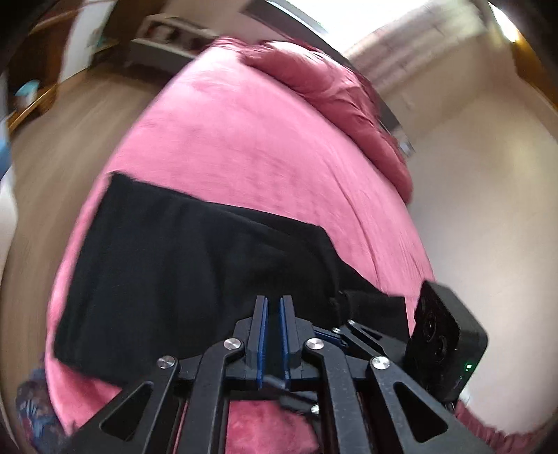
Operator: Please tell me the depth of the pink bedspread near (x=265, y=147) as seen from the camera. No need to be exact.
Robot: 0.42 m
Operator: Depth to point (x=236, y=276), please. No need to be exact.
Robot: 0.22 m
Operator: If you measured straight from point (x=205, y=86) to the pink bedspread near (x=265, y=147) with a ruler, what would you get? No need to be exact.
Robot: 0.24 m
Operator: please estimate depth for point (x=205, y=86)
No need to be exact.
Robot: 0.40 m
